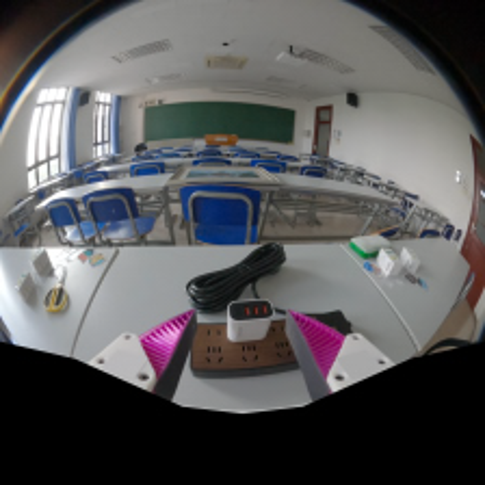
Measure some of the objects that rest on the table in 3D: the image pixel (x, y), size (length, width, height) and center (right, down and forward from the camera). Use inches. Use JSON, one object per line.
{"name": "coiled black cable", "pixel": [215, 291], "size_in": [7.7, 2.4, 1.9], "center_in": [-0.1, 2.5, 12.9]}

